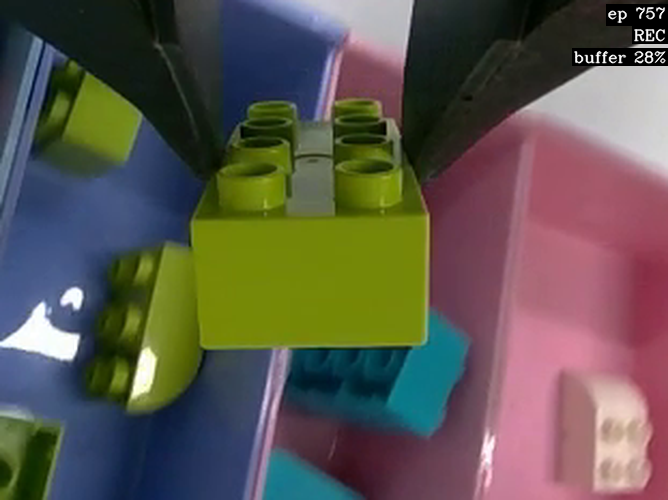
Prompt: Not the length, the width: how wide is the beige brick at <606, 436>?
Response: The beige brick at <606, 436> measures 0.038 m across.

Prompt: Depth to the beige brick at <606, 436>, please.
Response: The beige brick at <606, 436> has a depth from the camera of 0.339 m.

